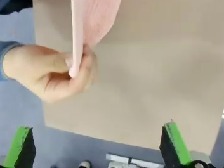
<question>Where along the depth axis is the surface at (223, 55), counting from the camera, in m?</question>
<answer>0.560</answer>
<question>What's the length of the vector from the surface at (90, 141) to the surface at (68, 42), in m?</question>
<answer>1.464</answer>
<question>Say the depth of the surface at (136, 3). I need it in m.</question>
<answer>0.573</answer>
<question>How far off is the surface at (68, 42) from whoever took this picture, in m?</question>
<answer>0.674</answer>
